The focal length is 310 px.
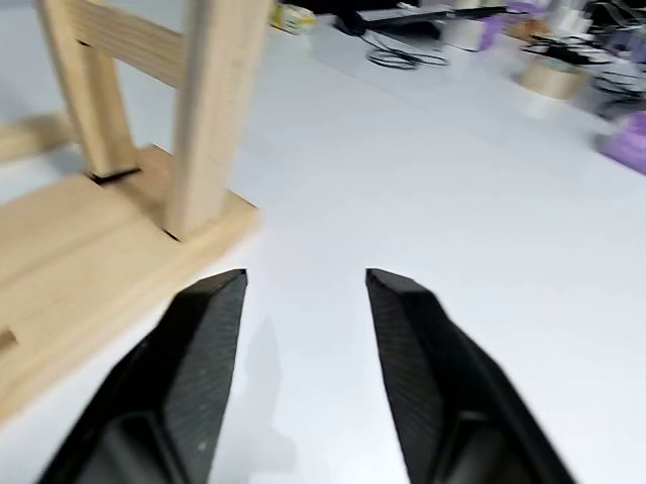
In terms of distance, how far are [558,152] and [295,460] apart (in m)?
0.525

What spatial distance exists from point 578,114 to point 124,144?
732 mm

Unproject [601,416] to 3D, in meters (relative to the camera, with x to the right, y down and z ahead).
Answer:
(0.187, 0.102, 0.197)

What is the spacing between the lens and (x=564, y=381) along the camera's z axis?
8.26 inches

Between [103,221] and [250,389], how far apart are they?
0.517 feet

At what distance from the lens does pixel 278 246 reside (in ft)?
0.825

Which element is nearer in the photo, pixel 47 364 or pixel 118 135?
pixel 47 364

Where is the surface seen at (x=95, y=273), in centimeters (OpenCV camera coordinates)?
(-13.5, 0.9, 19.0)

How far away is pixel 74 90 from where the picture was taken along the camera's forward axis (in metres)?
0.196

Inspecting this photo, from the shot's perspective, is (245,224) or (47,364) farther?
(245,224)

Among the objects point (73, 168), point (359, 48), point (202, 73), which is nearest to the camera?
point (202, 73)

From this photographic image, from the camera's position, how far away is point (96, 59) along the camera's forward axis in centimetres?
19.2

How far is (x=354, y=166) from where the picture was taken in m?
0.347

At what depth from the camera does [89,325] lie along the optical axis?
0.561ft

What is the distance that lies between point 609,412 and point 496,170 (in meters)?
0.281

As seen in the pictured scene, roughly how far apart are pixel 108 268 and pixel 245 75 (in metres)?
0.143

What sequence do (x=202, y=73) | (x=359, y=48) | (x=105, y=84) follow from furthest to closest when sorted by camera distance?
(x=359, y=48)
(x=105, y=84)
(x=202, y=73)

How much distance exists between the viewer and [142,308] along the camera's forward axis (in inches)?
7.66

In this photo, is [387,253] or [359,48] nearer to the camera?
[387,253]

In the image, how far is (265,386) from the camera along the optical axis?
182mm

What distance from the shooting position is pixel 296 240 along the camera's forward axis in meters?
0.259

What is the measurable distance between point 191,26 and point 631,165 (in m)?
0.593

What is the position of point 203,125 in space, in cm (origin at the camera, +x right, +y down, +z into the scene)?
(-5.7, -6.9, 15.8)
